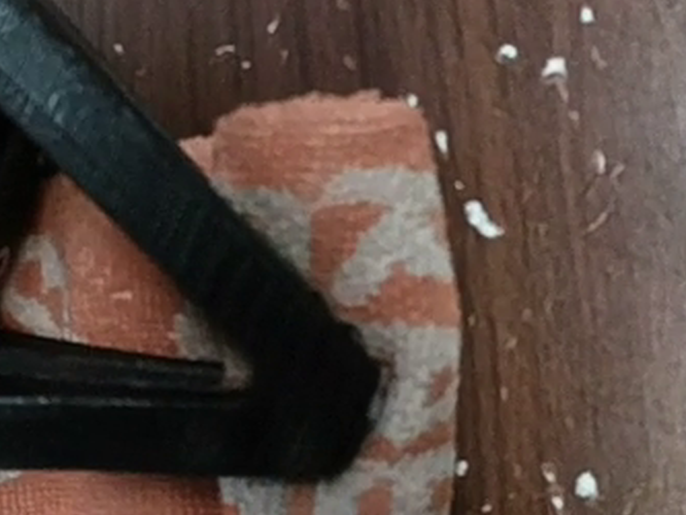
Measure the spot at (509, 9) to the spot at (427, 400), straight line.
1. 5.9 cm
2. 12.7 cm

1.

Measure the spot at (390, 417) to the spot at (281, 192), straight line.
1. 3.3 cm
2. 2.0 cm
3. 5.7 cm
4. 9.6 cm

1.

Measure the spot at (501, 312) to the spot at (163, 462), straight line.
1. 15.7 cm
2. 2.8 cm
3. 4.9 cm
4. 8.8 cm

3.

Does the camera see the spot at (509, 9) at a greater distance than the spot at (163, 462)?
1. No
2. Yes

2.

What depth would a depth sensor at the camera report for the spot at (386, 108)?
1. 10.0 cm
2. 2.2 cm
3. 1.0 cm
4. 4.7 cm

1.

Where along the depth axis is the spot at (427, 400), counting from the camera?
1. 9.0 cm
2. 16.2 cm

1.

